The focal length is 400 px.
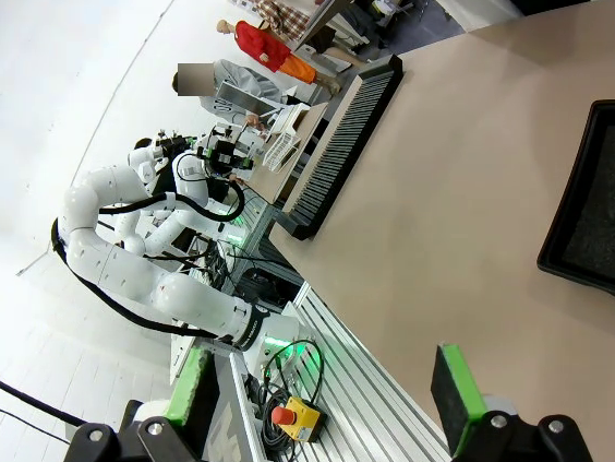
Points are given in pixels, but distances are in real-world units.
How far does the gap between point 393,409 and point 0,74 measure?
619.3 centimetres

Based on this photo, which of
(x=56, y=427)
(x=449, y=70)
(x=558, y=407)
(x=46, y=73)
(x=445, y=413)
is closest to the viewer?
(x=445, y=413)

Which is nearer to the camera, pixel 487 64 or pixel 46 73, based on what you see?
pixel 487 64

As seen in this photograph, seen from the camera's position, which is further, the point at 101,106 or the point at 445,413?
the point at 101,106

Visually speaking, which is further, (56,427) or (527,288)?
(56,427)

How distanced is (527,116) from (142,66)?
543.5 centimetres

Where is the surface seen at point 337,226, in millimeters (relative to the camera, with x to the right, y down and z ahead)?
(61, -9, 796)

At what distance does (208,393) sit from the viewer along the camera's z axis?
4.87 inches

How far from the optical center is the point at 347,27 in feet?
12.691

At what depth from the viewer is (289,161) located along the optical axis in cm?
206.8

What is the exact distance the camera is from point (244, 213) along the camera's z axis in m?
2.372

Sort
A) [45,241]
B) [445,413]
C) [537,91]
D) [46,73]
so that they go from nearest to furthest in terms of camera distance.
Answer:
[445,413] → [537,91] → [46,73] → [45,241]

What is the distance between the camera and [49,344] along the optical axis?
3205 mm

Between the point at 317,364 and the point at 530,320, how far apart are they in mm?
644

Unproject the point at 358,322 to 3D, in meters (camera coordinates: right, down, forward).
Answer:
(0.077, 0.138, 0.579)

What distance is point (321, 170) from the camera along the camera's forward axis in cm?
97.3

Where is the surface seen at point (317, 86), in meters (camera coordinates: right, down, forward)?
(0.136, -1.943, 5.065)

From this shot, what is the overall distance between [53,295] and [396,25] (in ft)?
16.644

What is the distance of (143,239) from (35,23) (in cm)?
463.7

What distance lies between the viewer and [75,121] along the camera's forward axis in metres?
4.666

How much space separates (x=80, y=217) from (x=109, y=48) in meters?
4.916

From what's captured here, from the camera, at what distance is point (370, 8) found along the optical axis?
142.66 inches

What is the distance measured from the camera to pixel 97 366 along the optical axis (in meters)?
3.419
